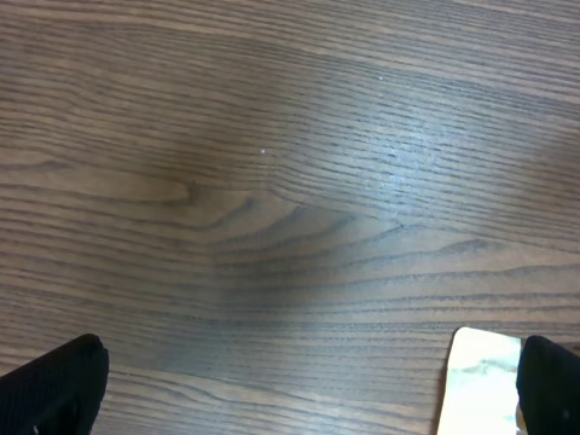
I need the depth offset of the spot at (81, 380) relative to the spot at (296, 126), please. -15.2 centimetres
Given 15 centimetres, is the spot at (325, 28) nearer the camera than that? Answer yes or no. no
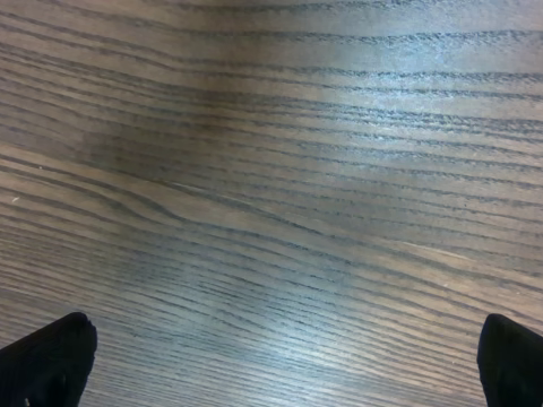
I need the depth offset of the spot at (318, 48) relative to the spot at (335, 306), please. -3.3 centimetres
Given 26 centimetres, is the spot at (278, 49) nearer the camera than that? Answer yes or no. yes
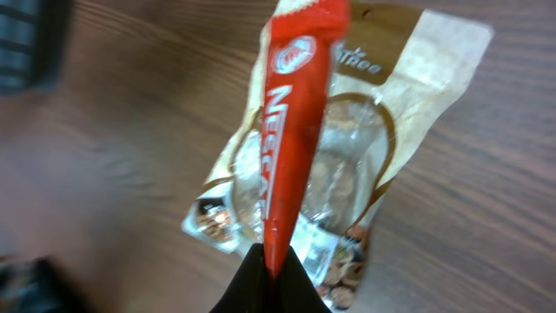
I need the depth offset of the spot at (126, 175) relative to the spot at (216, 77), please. 5.8 centimetres
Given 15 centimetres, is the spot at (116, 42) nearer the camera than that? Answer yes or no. no
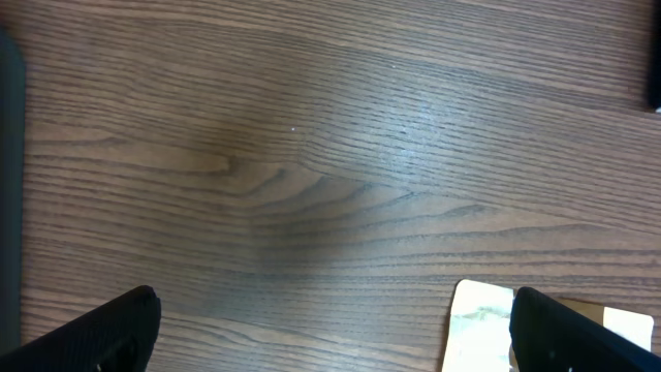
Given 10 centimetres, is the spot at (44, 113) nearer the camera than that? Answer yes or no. no
